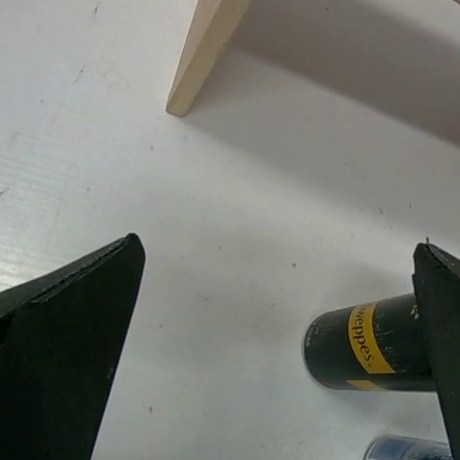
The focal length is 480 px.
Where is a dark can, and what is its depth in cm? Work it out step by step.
Position in the image: (366, 345)
Edge pixels: (357, 305), (373, 391)
Span in the image = √((373 − 357)² + (391 − 305)²) = 87 px
Actual span ≈ 5.3 cm
Distance from the camera = focal length × actual span / span in the image = 480 × 5.3 / 87 = 29.2 cm
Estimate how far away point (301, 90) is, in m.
0.434
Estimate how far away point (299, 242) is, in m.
0.384
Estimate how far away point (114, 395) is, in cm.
29.0
